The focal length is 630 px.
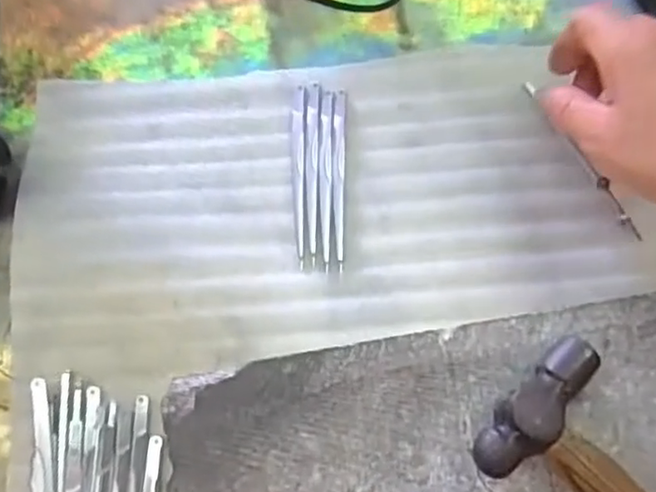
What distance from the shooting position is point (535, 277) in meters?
0.34

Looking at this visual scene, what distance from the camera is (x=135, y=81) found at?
1.206 feet

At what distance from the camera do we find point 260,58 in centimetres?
37.5

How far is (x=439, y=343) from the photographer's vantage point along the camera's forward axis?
273mm

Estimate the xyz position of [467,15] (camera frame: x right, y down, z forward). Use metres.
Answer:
(0.087, -0.144, 0.393)

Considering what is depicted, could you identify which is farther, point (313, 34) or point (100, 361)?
point (313, 34)

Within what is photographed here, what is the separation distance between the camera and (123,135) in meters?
0.35

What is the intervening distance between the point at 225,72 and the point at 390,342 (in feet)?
0.65

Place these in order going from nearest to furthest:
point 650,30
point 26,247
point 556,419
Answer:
point 556,419, point 650,30, point 26,247

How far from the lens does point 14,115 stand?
0.36m

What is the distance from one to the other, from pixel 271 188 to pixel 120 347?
0.12 metres

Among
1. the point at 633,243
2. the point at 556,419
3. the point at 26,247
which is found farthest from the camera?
the point at 633,243

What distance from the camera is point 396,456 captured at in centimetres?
25.9

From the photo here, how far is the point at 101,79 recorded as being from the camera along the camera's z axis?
367 mm

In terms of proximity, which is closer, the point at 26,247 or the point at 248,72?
the point at 26,247

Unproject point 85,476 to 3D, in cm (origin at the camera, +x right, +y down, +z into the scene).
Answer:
(-11.5, 10.9, 29.4)

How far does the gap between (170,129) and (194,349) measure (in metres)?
0.13

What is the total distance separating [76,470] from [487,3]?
0.35 m

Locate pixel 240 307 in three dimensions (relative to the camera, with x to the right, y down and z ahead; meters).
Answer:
(-0.046, 0.032, 0.326)

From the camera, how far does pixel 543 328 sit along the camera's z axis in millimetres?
278

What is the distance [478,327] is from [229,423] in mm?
114

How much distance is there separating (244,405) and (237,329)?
6.8 cm

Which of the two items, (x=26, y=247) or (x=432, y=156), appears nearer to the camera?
(x=26, y=247)
